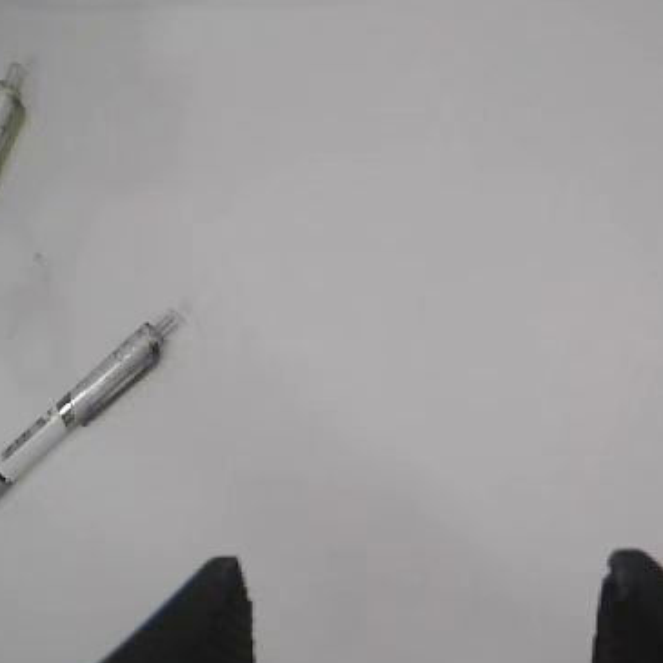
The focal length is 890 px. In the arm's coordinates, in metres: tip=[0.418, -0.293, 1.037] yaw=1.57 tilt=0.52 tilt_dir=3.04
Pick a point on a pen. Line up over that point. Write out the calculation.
Pen: at (137, 355)
Where the gripper would land: (374, 507)
Offset right in the picture ≈ -0.099 m
Offset up in the picture ≈ 0.065 m
Picture right, in the arm's axes = (cos(yaw), sin(yaw)) = (cos(1.57), sin(1.57)) = (0.001, 1.000)
Picture up, in the arm's axes = (-sin(yaw), cos(yaw)) = (-1.000, 0.001)
Move = offset right × picture right + offset up × picture up = -0.099 × (0.001, 1.000) + 0.065 × (-1.000, 0.001) = (-0.065, -0.099) m
Goal = tip + move = (0.418, -0.293) + (-0.065, -0.099) = (0.353, -0.392) m
Distance to move = √((-0.065)² + (-0.099)²) = 0.118 m
Lined up to begin with (within 0.02 m)? 0.118 ≥ 0.02, so no
